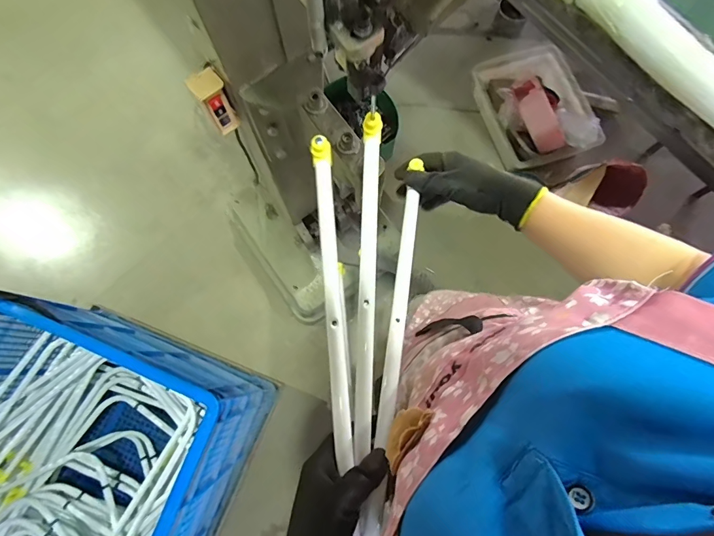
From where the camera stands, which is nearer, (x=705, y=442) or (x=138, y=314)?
(x=705, y=442)

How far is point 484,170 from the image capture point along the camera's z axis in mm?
460

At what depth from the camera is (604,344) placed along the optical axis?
0.209 meters

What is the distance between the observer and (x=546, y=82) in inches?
65.64

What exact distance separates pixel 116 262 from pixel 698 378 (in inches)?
68.55

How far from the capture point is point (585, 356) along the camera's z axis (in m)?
0.209

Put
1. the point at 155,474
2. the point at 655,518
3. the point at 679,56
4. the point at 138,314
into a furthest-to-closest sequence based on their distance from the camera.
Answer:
the point at 138,314
the point at 155,474
the point at 679,56
the point at 655,518

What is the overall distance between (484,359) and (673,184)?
5.514ft

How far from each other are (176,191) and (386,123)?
3.702ft

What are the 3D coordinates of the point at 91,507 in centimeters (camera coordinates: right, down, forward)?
(-73.0, 66.0, 107.5)

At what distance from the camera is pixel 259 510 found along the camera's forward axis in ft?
5.295

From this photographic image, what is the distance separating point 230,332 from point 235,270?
0.755 ft

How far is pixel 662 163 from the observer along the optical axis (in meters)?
1.449

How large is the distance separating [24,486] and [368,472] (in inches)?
47.59

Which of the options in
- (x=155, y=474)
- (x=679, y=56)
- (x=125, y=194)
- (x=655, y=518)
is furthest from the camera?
(x=125, y=194)

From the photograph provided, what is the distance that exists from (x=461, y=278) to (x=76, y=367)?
5.112 feet

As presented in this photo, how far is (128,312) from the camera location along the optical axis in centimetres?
142.2

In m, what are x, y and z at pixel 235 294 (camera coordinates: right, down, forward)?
(-0.454, 0.099, 1.464)

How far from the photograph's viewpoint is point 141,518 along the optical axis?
1.005 m

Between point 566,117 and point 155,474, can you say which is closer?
point 155,474

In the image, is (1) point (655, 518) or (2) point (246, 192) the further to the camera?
(2) point (246, 192)

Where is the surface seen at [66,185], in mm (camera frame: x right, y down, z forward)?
(-1186, -338, 1594)

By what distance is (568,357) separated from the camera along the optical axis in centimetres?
21.3
